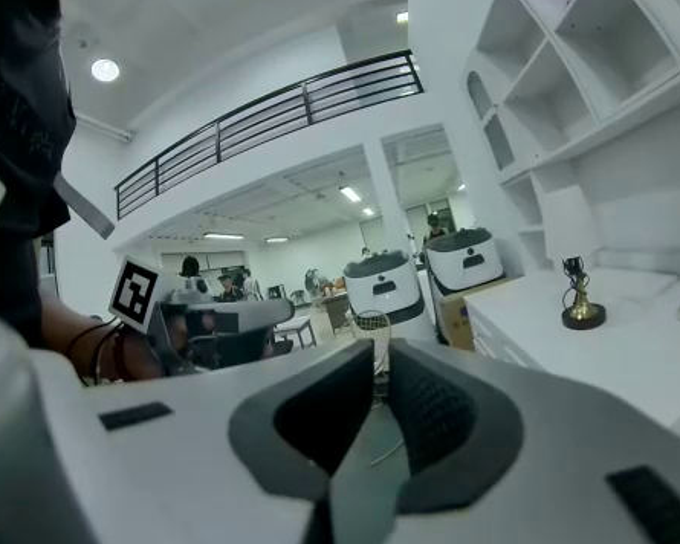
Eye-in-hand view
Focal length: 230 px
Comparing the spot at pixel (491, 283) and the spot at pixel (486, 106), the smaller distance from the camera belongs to the spot at pixel (486, 106).
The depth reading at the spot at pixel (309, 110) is two hundred seventy-seven centimetres.
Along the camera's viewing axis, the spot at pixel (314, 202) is four hundred sixty-two centimetres out.
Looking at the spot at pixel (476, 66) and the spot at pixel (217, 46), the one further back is the spot at pixel (217, 46).
